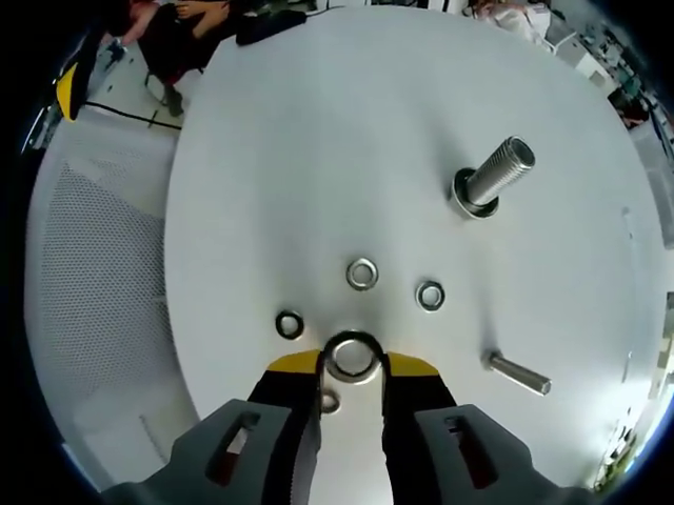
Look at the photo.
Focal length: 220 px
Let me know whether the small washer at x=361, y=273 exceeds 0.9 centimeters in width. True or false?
True
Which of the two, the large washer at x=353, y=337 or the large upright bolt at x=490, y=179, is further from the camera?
Farther: the large washer
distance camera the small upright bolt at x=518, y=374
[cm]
That's 7.9 centimeters.
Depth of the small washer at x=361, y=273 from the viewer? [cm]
Looks like 13.0 centimeters.
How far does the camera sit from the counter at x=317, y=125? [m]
Looks like 0.148 meters.
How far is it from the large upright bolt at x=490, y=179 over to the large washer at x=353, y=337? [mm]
Roughly 114 millimeters.
